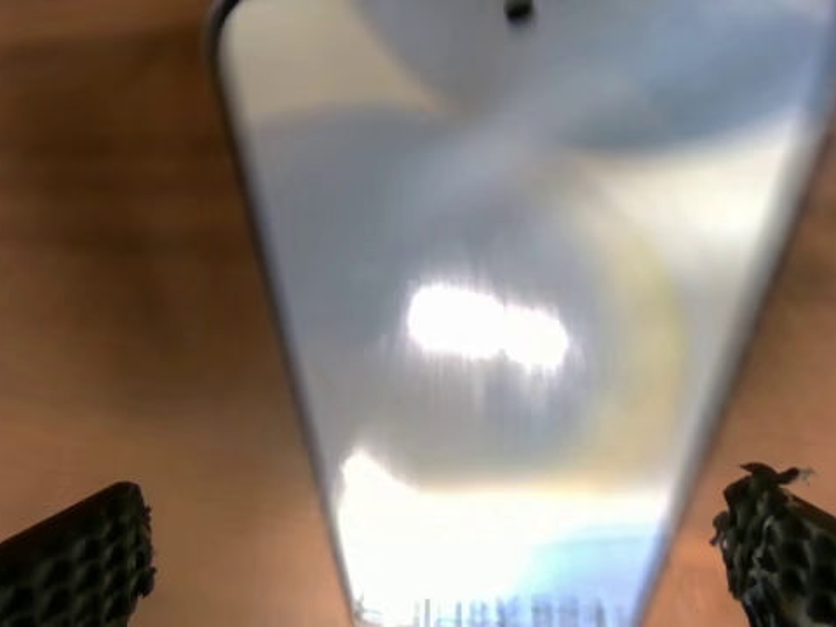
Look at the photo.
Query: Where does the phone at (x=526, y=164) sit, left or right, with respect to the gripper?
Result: right
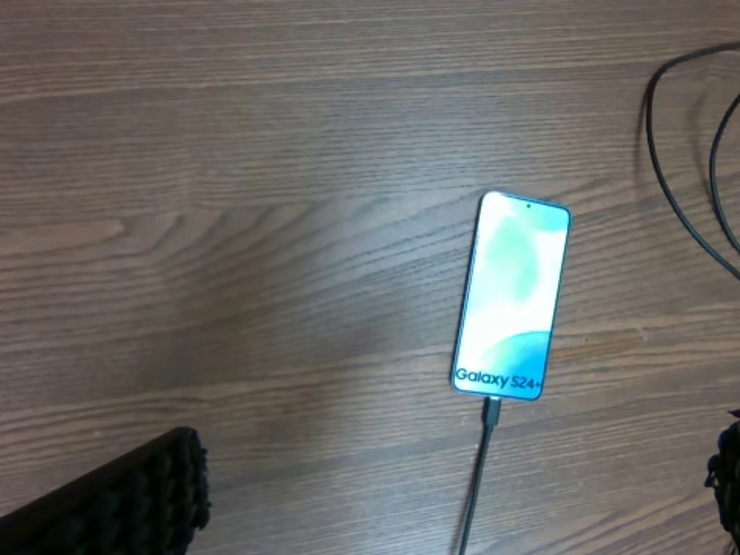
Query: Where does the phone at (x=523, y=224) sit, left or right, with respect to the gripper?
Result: right
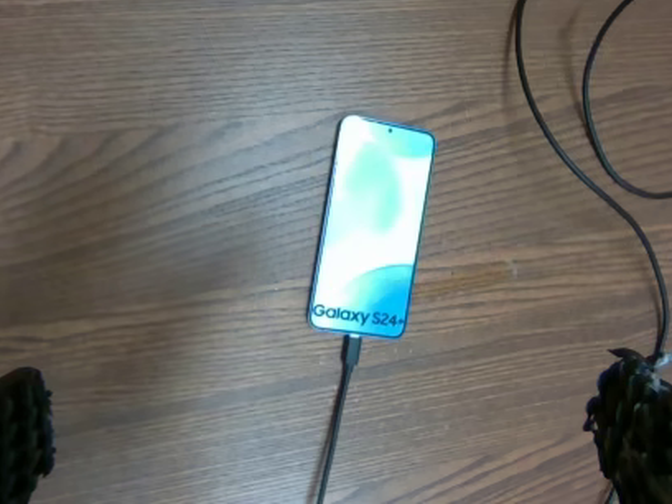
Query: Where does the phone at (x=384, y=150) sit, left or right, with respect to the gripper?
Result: right
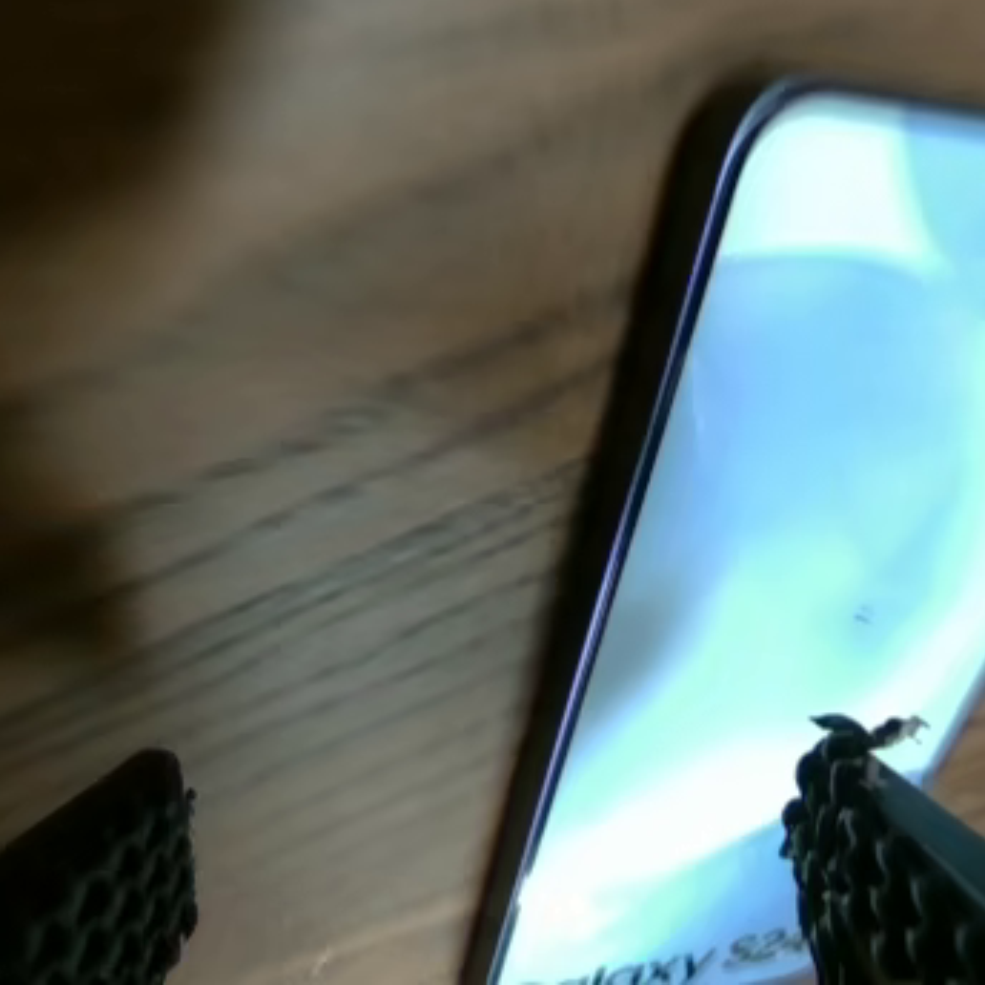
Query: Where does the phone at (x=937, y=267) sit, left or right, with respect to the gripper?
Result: right
